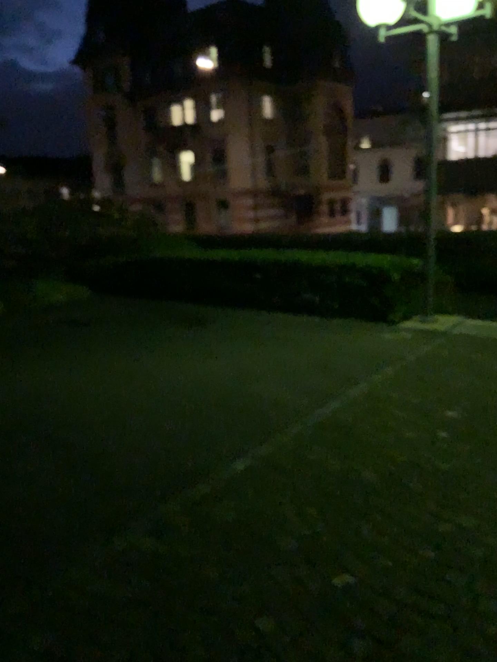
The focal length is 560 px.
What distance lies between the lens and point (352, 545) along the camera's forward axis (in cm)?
246

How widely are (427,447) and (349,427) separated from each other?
54cm

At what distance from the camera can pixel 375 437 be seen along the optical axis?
11.6ft

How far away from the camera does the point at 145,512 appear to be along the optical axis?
2795 mm

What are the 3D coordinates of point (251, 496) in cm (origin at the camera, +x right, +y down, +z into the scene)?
(2, 89, 290)

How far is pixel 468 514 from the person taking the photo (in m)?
2.65

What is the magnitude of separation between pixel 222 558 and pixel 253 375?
259 cm

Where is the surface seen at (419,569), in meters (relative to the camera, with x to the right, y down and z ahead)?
(0.70, 1.00, 2.29)

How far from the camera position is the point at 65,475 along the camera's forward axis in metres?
3.20

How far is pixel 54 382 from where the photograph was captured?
4.95 metres

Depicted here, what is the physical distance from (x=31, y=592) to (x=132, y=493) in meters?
0.79

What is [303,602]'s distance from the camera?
2.12 meters

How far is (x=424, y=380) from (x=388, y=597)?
106 inches

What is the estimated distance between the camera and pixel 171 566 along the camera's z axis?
7.78ft

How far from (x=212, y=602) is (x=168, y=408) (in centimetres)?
216

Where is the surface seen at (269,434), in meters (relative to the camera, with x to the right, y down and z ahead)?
(0.14, 0.72, 3.66)

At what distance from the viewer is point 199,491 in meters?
2.97
